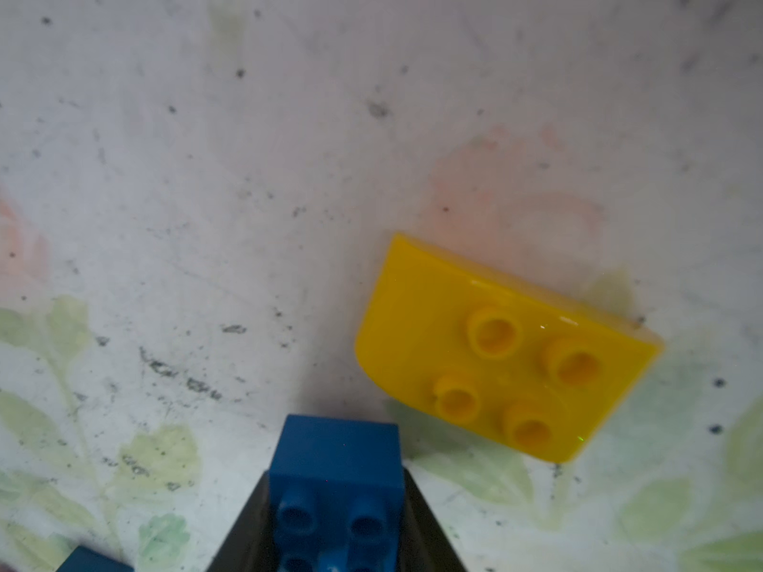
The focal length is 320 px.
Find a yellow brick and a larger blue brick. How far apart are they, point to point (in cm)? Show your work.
Yellow brick: pixel (494, 354), depth ≈ 6.7 cm
Larger blue brick: pixel (335, 473), depth ≈ 7.5 cm
Difference in the image plane ≈ 4.3 cm
Depth difference = 7.5 − 6.7 = 0.8 cm
Distance = √(difference in the image plane² + depth difference²) = √(4.3² + 0.8²) = 4.4 cm
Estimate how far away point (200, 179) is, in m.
0.090
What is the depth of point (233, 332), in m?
0.105
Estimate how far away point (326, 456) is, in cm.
8.0
